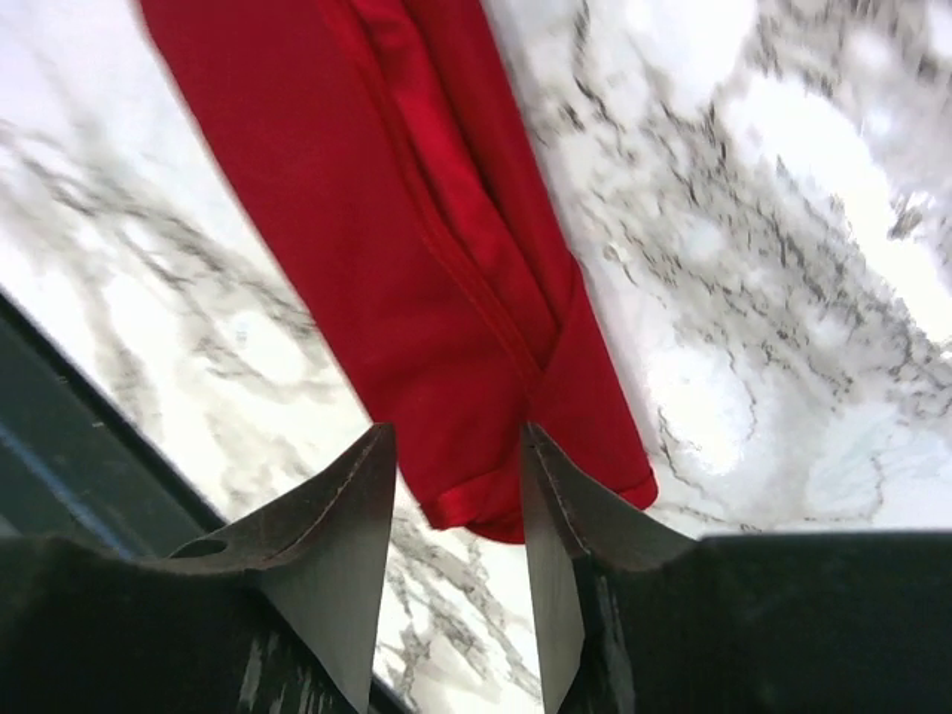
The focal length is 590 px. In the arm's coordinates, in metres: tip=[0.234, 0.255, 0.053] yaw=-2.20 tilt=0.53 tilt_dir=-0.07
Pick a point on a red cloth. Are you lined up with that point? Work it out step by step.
Red cloth: pixel (362, 125)
Spot straight below the gripper: (493, 378)
Error right in the picture ≈ -0.035 m
Error up in the picture ≈ 0.072 m
Picture right, in the arm's axes = (cos(yaw), sin(yaw)) = (cos(-2.20), sin(-2.20)) = (-0.589, -0.808)
Picture up, in the arm's axes = (-sin(yaw), cos(yaw)) = (0.808, -0.589)
Move = error right × picture right + error up × picture up = -0.035 × (-0.589, -0.808) + 0.072 × (0.808, -0.589) = (0.079, -0.014) m
Target = tip + move = (0.234, 0.255) + (0.079, -0.014) = (0.313, 0.241) m
Distance to move = √(0.079² + (-0.014)²) = 0.080 m
Lined up (within 0.02 m)? 0.080 ≥ 0.02, so no
